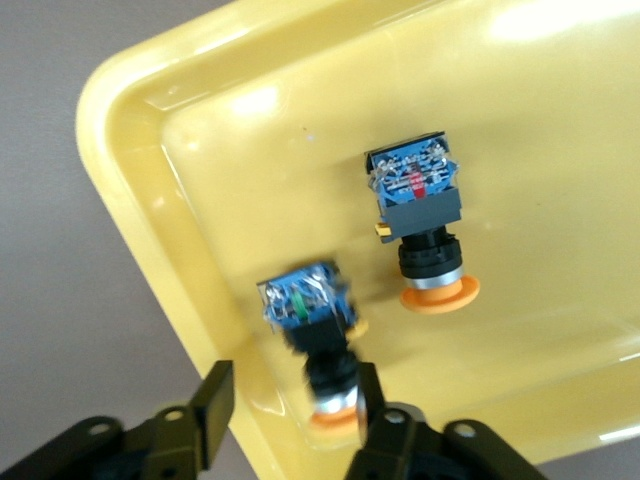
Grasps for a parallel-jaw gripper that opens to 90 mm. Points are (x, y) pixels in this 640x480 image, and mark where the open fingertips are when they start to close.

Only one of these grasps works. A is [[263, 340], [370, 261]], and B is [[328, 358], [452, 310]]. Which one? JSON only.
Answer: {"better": "A", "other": "finger_hits_object"}

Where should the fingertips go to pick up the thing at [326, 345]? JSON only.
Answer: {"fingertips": [[282, 355], [378, 314]]}

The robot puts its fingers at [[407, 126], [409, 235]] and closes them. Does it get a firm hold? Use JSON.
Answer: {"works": false, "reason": "finger_hits_object"}

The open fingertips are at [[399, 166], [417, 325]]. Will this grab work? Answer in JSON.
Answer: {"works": false, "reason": "finger_hits_object"}

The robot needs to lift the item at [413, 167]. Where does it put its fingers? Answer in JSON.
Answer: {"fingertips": [[354, 237], [472, 205]]}

